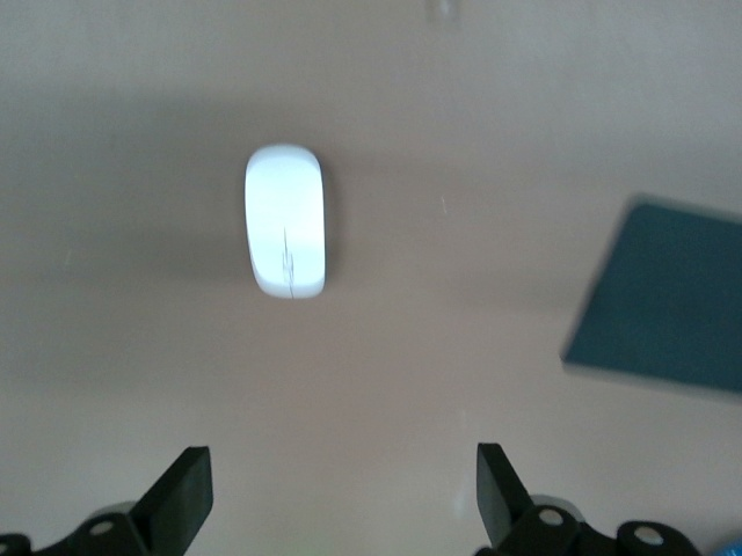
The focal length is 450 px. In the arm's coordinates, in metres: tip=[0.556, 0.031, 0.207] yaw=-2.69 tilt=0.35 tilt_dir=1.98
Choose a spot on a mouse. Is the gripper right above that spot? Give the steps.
Mouse: at (285, 220)
Spot straight below the gripper: (364, 247)
Gap right in the image ≈ -0.057 m
Gap up in the image ≈ 0.027 m
Image right, in the arm's axes = (cos(yaw), sin(yaw)) = (cos(-2.69), sin(-2.69)) = (-0.900, -0.436)
Image up, in the arm's axes = (-sin(yaw), cos(yaw)) = (0.436, -0.900)
Move = gap right * image right + gap up * image up = -0.057 * (-0.900, -0.436) + 0.027 * (0.436, -0.900) = (0.063, 0.001) m
Goal = tip + move = (0.556, 0.031) + (0.063, 0.001) = (0.619, 0.032) m
Length of the move = sqrt(0.063^2 + 0.001^2) = 0.063 m
Lined up (within 0.02 m)? 0.063 >= 0.02, so no
